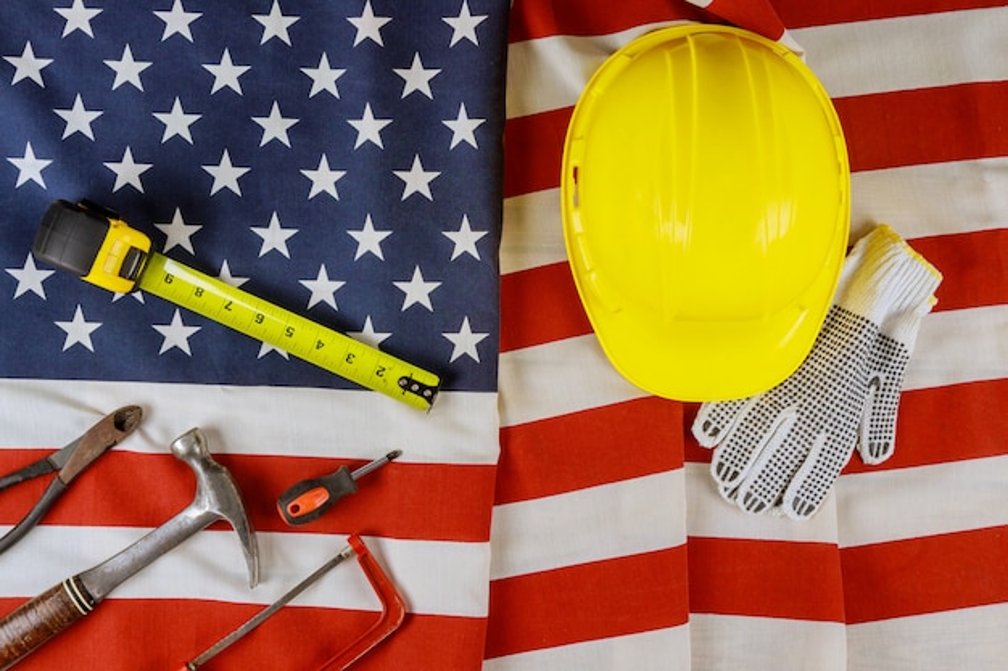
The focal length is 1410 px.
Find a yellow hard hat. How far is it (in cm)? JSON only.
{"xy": [706, 211], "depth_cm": 99.4}
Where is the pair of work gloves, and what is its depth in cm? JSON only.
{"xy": [828, 390], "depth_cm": 111.8}
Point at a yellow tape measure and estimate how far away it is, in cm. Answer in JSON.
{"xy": [216, 298], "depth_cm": 105.4}
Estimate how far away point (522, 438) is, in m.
1.100
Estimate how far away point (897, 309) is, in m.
1.129
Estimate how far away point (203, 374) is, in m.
1.068
